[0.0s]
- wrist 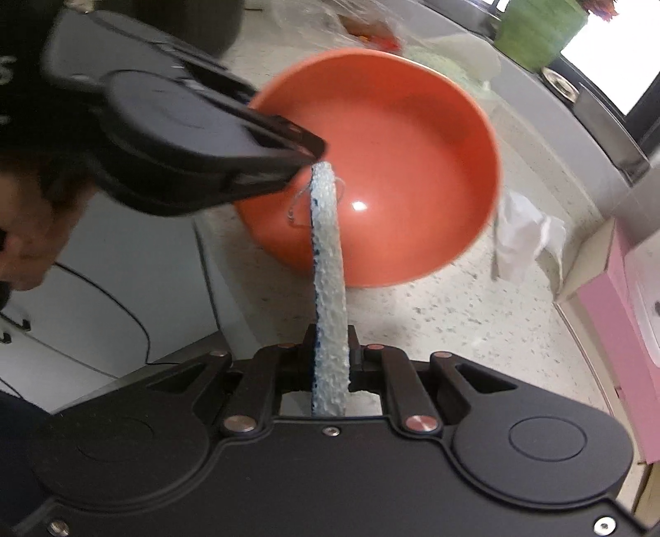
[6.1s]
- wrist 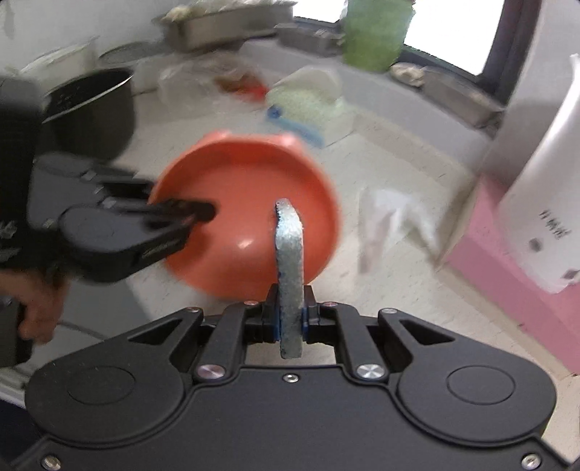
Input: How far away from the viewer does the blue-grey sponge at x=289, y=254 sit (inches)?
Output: 3.9
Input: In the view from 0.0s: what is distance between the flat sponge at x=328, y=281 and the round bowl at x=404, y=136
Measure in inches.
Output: 4.5
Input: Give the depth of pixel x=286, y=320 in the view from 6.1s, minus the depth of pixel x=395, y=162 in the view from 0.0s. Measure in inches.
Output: -3.3
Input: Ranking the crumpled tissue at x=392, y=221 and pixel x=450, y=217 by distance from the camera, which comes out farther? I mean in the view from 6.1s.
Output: pixel x=450, y=217
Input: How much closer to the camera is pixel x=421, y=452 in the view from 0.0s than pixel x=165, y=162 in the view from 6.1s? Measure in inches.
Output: 11.8
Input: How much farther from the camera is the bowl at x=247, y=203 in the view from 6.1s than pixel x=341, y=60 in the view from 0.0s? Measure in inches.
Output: 4.1
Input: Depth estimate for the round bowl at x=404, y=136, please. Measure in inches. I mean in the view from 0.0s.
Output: 6.7
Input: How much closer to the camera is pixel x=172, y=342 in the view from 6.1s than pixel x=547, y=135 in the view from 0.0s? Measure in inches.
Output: 10.7
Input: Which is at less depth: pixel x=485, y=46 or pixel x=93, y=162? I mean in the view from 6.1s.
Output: pixel x=93, y=162
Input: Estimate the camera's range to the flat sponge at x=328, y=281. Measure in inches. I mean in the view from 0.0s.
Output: 4.0
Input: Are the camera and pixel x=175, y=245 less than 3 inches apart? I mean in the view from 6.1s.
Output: no
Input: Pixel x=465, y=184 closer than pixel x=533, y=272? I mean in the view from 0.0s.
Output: yes
